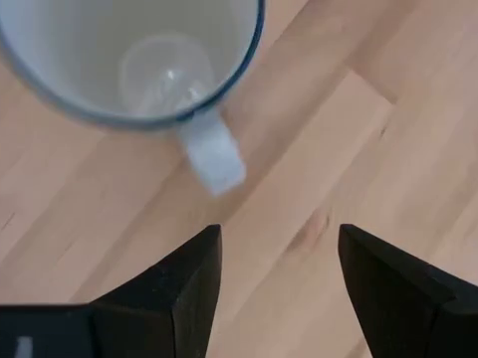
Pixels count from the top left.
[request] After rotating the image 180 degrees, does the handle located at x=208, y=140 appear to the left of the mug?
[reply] yes
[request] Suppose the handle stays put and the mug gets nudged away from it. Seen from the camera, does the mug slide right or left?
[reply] left
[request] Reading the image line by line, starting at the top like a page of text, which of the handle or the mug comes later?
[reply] the handle
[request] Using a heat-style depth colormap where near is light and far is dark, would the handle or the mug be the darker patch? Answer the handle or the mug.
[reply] the mug
